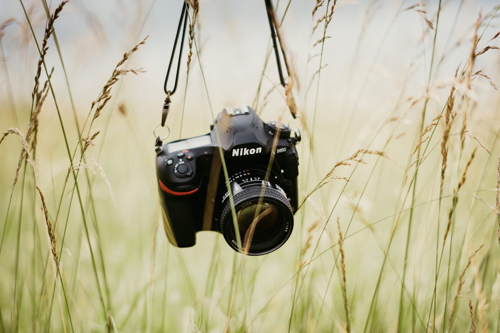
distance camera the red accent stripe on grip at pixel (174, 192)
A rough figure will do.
0.52m

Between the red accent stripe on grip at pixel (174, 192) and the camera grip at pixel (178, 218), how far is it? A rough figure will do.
0.03m

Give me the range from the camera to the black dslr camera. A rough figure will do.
0.51m

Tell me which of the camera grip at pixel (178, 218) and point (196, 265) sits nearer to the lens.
The camera grip at pixel (178, 218)

